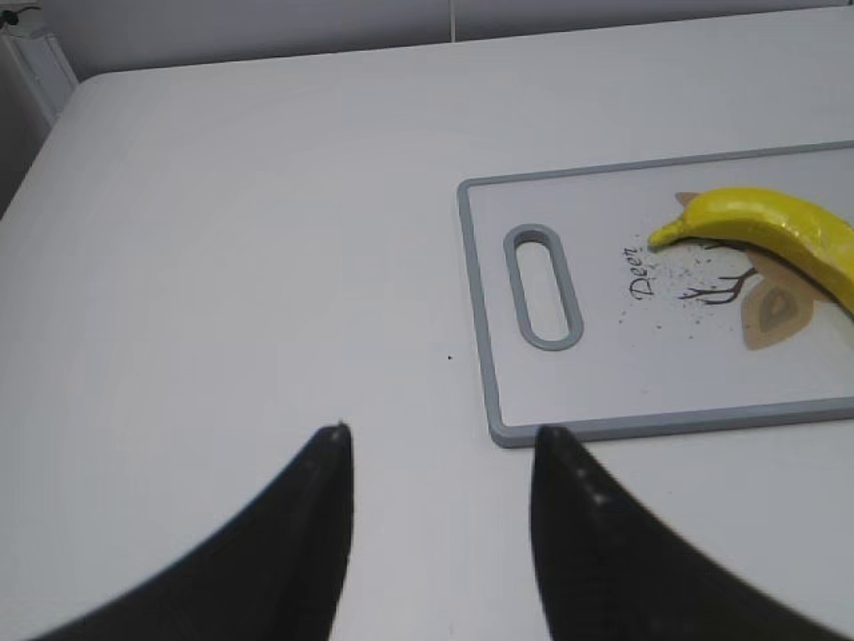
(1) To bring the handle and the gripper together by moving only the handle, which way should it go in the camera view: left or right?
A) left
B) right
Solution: A
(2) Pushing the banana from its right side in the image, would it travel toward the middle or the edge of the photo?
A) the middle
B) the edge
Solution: A
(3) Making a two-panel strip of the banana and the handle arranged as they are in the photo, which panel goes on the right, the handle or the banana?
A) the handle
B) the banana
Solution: B
